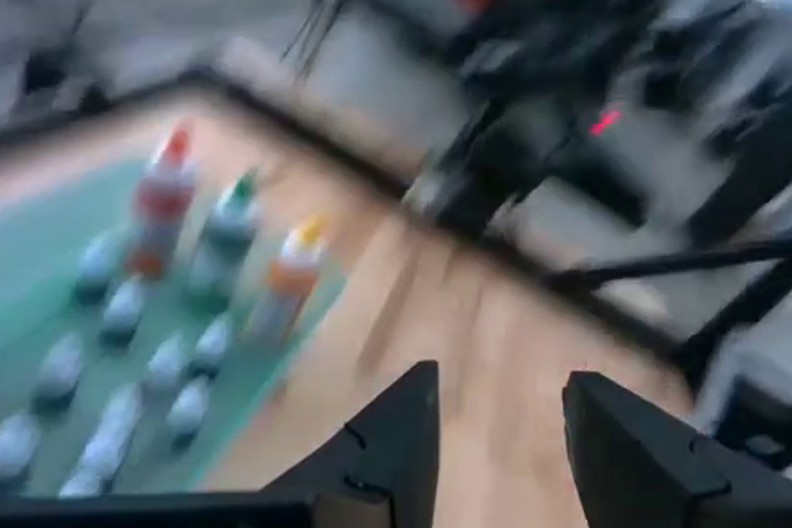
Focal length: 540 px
How much lateral travel brings the tool tip in line with the small bottle at [167, 182] (centimetres)? Roughly is fine. Answer: left 21cm
Give the depth of the small bottle at [167, 182] relative to the camera. Report lengths in centimetres. Roughly is fine. Answer: about 36cm
